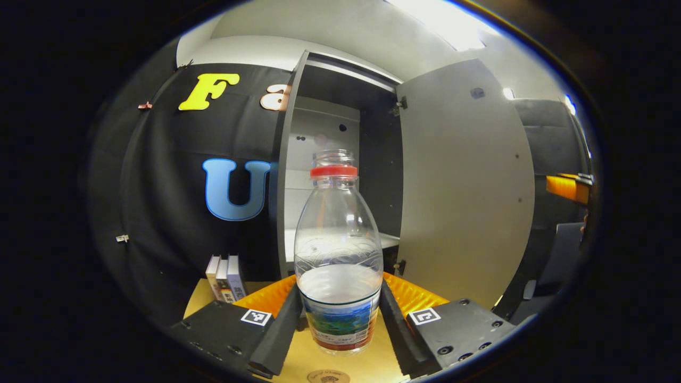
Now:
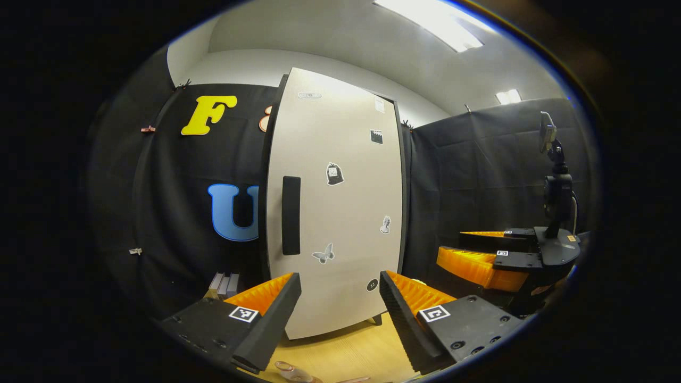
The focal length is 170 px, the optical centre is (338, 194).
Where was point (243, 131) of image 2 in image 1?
[244, 107]
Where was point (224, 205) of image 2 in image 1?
[219, 181]
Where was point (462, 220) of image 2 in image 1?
hidden
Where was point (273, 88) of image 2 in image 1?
[275, 68]
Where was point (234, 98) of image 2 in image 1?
[236, 76]
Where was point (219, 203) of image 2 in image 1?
[215, 179]
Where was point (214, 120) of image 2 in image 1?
[214, 96]
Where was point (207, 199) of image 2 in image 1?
[202, 175]
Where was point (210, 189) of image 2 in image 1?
[206, 164]
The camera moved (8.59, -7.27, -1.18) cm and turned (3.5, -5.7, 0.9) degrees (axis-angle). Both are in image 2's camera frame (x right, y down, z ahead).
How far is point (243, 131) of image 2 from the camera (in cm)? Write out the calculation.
Same point in image 1: (244, 107)
Lens distortion: too large to triangulate
Depth ≈ 73.3 cm
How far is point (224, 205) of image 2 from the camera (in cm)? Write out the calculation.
Same point in image 1: (219, 181)
Lens distortion: too large to triangulate
Depth ≈ 65.9 cm
